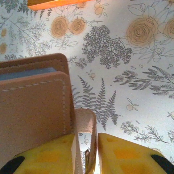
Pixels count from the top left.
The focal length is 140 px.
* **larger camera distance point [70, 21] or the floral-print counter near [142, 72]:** point [70, 21]
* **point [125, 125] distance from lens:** 7.8 inches
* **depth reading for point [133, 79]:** 7.6 inches
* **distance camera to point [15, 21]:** 12.7 inches
